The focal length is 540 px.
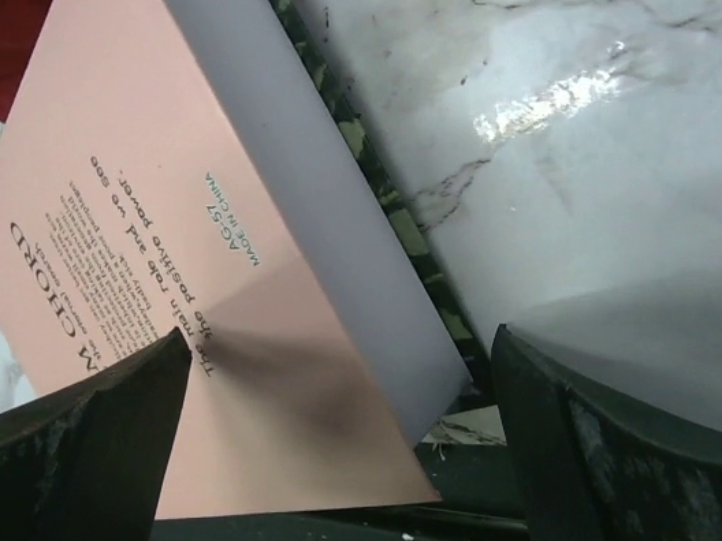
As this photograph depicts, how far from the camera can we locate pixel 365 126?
0.167 meters

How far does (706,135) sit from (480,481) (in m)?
0.117

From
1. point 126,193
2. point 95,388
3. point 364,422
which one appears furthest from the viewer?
point 126,193

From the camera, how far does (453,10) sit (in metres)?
0.141

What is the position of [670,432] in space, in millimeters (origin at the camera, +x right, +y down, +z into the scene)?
(48, 25, 81)

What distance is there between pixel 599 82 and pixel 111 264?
0.487 ft

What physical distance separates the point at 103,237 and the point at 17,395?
377 millimetres

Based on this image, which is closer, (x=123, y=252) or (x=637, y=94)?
(x=637, y=94)

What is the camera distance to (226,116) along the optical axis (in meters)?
0.121

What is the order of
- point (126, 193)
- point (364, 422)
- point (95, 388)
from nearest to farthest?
point (95, 388) < point (364, 422) < point (126, 193)

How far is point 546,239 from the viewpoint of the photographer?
13.8 cm

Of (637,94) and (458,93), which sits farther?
(458,93)

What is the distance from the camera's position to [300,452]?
0.146 meters

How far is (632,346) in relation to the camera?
0.130 metres

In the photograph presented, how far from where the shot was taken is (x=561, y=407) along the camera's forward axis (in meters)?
0.102

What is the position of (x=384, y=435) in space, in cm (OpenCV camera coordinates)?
(0.6, 3.9, 12.6)

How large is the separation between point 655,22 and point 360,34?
0.265 ft

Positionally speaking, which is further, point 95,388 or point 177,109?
point 177,109

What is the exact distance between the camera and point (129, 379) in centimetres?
11.3

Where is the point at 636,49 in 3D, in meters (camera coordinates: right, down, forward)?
(0.060, -0.048, 0.117)

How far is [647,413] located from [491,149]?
0.256ft

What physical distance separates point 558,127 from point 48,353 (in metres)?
0.218

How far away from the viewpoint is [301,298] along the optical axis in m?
0.127
